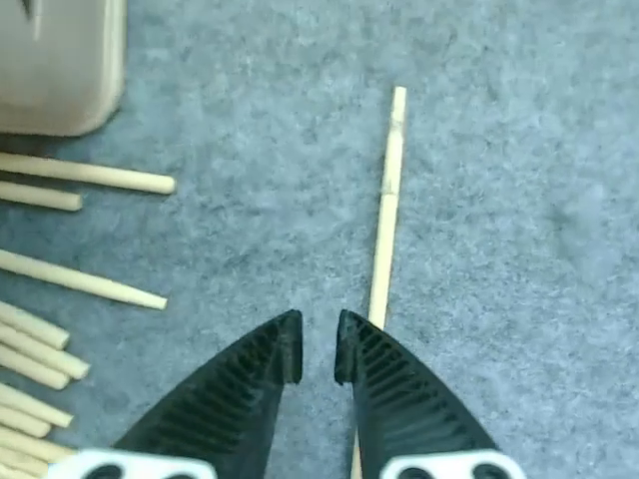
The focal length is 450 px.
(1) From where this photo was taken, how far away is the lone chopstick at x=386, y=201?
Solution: 0.151 meters or so.
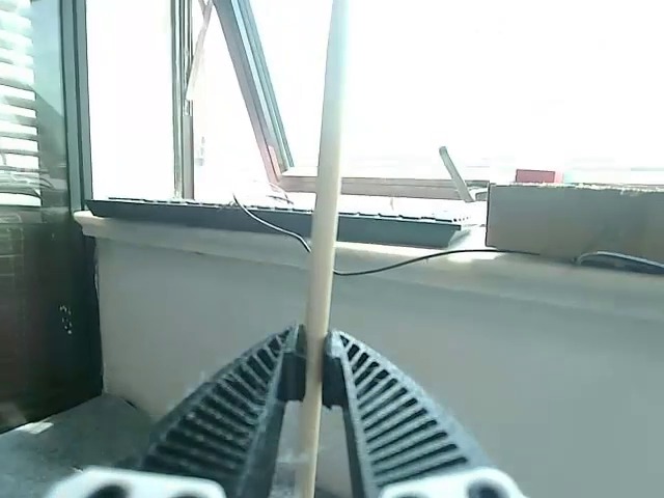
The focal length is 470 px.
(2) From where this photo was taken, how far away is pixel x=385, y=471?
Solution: 0.080 meters or so.
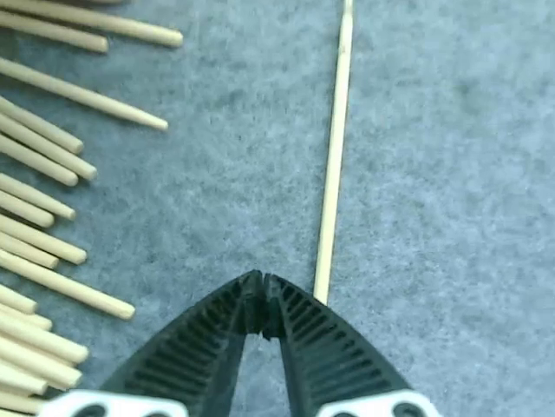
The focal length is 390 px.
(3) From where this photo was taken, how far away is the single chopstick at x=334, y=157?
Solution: 0.168 meters or so.
